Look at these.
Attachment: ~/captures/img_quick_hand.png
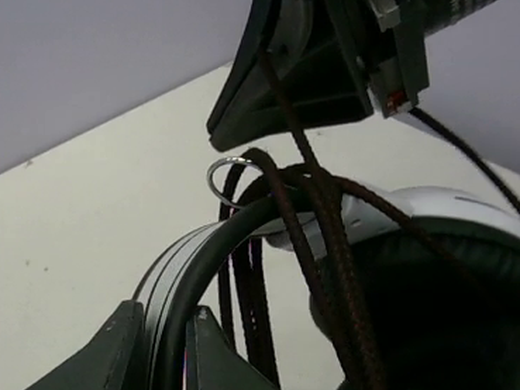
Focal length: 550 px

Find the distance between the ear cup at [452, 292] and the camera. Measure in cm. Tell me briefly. Somewhere near 21.8 centimetres.
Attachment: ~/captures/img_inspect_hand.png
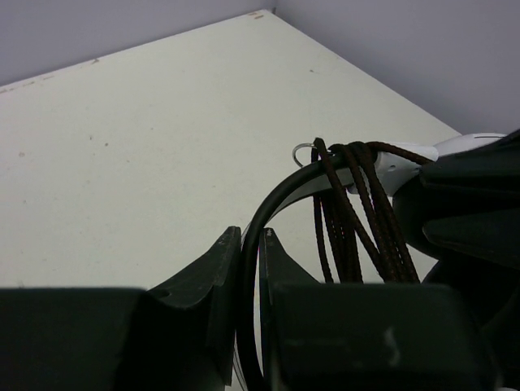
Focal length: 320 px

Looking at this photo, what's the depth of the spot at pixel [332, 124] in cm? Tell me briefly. Depth: 56.6 centimetres.
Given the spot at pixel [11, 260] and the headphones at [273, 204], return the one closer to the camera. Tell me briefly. The headphones at [273, 204], it seems.
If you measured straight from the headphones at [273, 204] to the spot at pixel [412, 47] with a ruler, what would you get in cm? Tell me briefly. Estimated: 65.3 centimetres.
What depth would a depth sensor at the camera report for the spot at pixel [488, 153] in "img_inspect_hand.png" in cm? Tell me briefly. About 12.2 centimetres from the camera.
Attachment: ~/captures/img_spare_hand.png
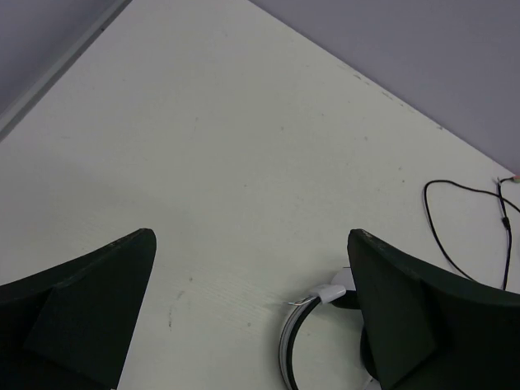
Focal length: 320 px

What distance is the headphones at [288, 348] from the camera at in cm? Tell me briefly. Estimated at 38.9 centimetres.
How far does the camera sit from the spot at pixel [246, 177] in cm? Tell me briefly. About 47.8 centimetres from the camera.
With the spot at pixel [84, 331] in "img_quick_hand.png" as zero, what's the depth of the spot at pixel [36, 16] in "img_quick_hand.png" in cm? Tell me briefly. Just about 14.5 centimetres.
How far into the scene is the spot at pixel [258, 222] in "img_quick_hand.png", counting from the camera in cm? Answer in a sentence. The camera is 16.7 centimetres from the spot at pixel [258, 222] in "img_quick_hand.png".
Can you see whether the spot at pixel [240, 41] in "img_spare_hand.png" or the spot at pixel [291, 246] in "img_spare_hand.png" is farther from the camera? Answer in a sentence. It's the spot at pixel [240, 41] in "img_spare_hand.png".
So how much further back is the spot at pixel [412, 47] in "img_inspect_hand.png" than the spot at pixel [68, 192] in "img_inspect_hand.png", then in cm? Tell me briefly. 22.8 centimetres.
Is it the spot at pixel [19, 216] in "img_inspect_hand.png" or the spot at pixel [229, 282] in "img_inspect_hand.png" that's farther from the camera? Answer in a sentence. It would be the spot at pixel [19, 216] in "img_inspect_hand.png".
